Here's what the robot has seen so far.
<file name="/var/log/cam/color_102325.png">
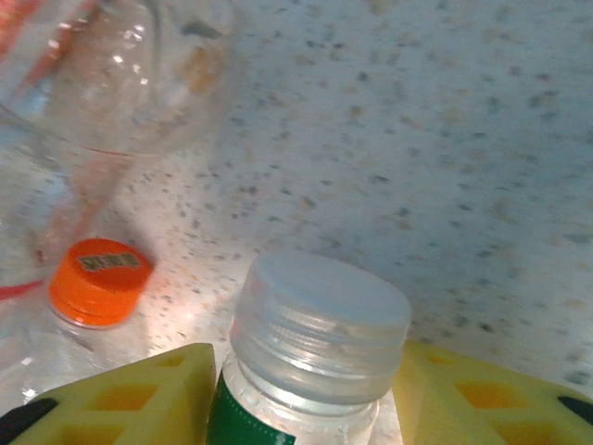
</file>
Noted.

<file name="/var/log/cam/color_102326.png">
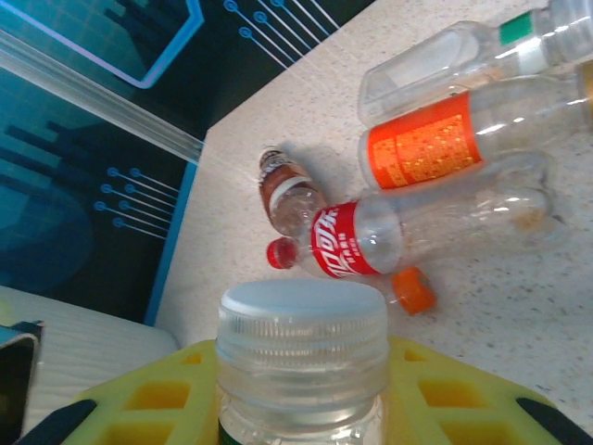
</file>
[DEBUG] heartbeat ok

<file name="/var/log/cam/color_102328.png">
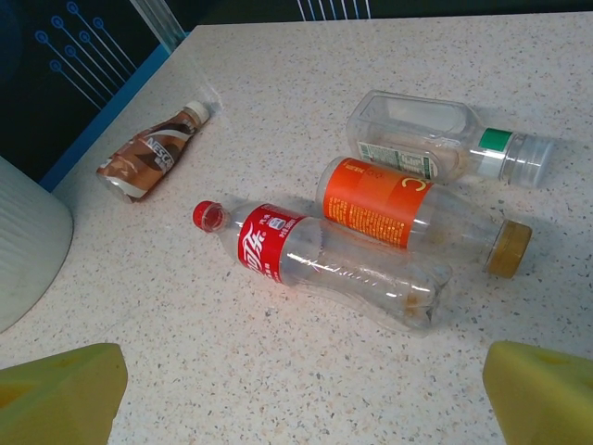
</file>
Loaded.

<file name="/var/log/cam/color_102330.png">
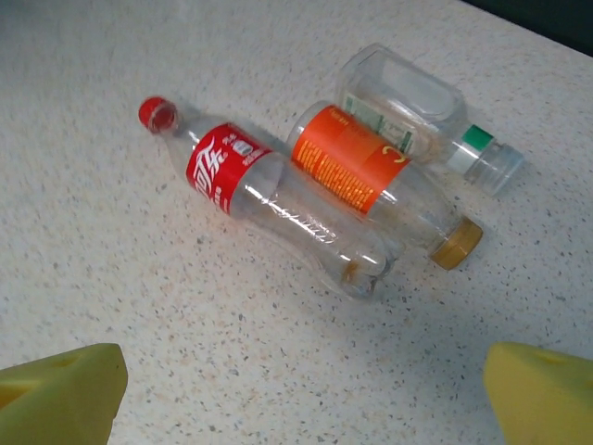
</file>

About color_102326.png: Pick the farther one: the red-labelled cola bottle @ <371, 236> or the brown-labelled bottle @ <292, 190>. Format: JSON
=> {"answer": "brown-labelled bottle"}
